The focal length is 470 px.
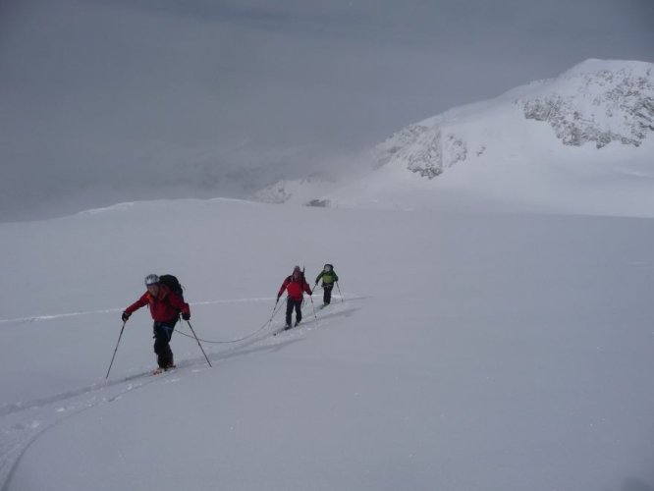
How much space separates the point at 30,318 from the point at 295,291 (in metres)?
8.53

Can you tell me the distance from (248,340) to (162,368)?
122 inches

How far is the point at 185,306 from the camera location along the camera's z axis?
9.29 metres

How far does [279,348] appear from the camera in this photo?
10070 millimetres

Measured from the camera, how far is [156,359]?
10.7 metres

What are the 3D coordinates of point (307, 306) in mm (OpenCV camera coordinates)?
(-694, 2224, 17188)

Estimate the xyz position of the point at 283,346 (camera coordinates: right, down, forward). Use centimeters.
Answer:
(-94, 217, 1024)

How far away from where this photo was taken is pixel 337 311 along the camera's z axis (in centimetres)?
1464

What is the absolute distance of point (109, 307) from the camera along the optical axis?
16.5 metres

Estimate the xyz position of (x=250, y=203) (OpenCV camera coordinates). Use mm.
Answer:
(-7490, -4108, 46688)

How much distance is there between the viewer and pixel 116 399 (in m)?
7.13

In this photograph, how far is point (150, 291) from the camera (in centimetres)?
913

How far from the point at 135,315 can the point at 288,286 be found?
17.5 feet

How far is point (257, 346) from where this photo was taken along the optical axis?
11055 millimetres

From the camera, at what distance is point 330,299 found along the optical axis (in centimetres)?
1678
